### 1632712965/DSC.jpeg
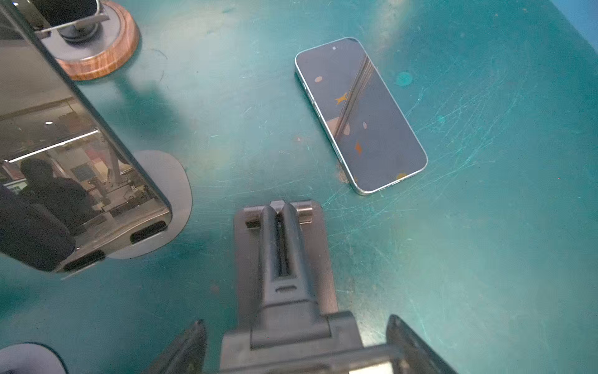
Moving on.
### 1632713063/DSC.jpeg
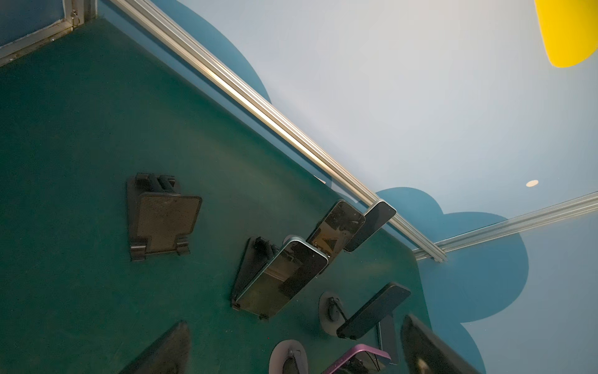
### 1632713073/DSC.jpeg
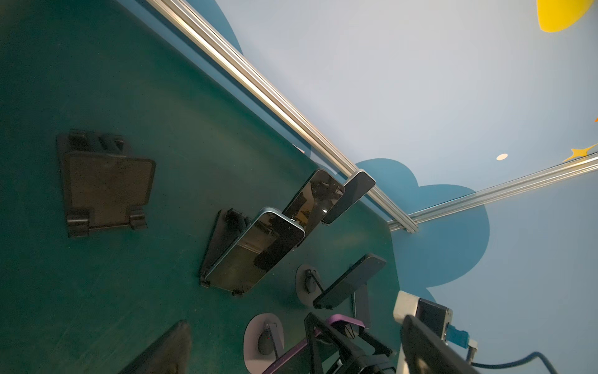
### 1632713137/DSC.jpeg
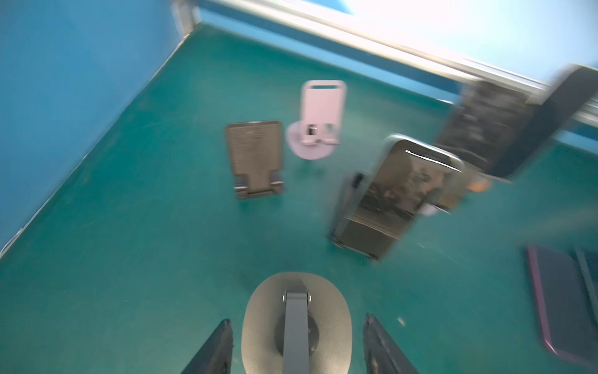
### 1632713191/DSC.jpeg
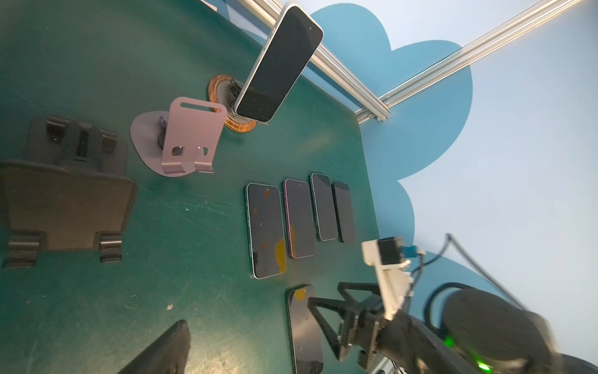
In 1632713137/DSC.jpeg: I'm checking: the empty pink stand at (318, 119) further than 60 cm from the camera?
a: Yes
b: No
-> b
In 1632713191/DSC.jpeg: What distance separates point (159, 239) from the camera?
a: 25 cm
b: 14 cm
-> a
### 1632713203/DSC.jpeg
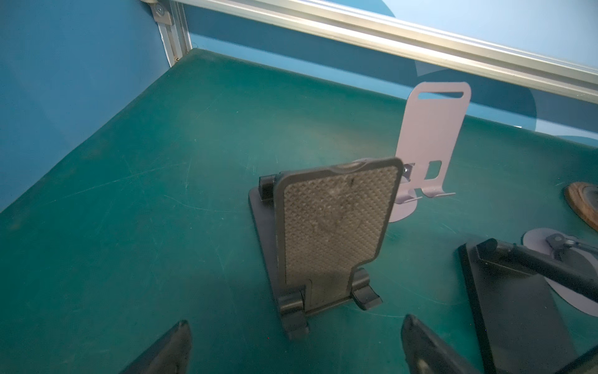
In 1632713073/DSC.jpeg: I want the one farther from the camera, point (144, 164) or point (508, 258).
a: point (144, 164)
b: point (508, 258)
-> b
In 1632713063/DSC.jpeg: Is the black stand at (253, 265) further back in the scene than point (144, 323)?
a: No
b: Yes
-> b
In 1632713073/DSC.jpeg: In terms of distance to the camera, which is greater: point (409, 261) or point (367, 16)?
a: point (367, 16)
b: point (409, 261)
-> b
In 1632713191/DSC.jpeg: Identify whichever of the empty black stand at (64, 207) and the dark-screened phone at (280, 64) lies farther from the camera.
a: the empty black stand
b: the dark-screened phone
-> b
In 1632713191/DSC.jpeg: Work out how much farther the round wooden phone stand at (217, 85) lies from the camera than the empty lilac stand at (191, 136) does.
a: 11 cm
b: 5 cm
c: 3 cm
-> a
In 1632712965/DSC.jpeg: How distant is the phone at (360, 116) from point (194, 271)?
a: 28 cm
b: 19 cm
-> b
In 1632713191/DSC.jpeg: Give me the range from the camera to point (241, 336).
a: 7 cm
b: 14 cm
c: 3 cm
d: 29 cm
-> d
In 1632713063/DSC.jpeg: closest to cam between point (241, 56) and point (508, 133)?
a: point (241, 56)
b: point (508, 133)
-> a
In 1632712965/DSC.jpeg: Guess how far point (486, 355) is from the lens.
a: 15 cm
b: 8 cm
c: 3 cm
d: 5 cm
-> a
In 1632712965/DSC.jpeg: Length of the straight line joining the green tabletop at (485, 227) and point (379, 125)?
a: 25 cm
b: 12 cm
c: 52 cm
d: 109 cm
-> b
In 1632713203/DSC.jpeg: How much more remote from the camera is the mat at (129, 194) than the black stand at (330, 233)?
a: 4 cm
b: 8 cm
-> b
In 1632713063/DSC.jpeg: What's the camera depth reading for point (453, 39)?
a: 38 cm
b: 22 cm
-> a
